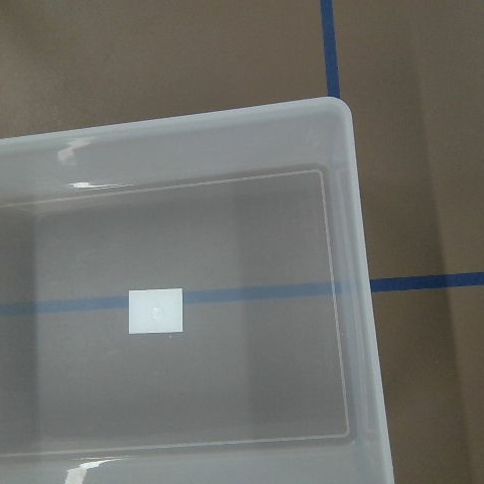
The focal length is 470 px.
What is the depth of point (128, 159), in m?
0.349
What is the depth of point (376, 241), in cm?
37.3
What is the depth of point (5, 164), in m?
0.335
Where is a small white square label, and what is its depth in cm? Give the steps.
Pixel: (154, 308)
Opposite edges: (129, 311), (182, 311)
Span in the image = 182 − 129 = 53 px
Actual span ≈ 4.4 cm
Distance from the camera = focal length × actual span ÷ span in the image = 470 × 4.4 ÷ 53 = 39.0 cm
